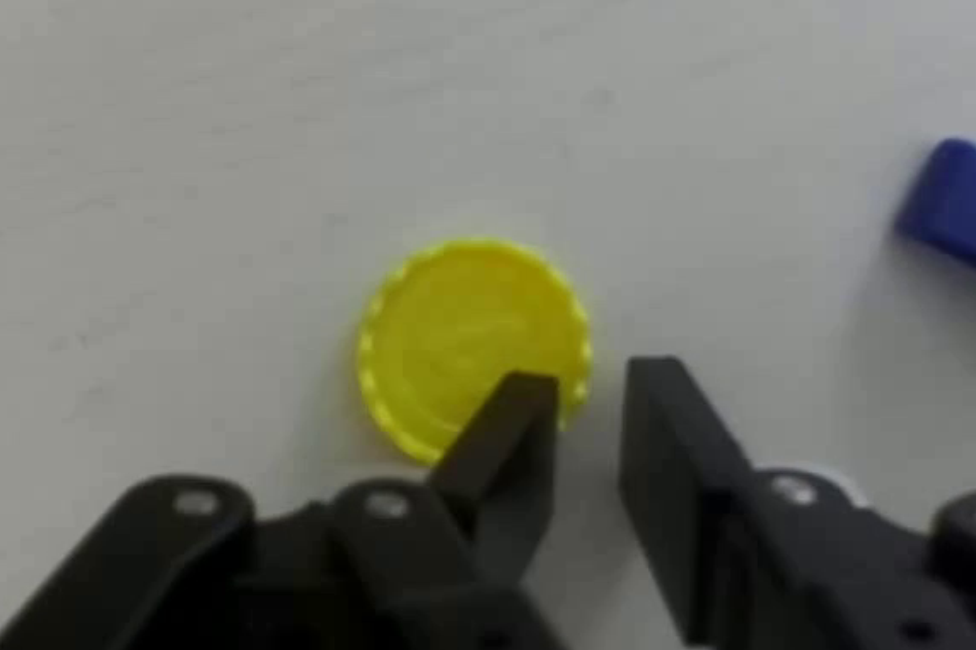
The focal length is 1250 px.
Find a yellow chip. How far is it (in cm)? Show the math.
Location: (473, 318)
Opposite edges: (358, 378), (579, 304)
Apparent span = √((579 − 358)² + (378 − 304)²) = 233 px
True span ≈ 3.1 cm
Depth = focal length × true span ÷ apparent span = 1250 × 3.1 ÷ 233 = 16.6 cm
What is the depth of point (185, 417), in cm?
16.7
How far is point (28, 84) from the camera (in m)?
0.17
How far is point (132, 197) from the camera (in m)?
0.17
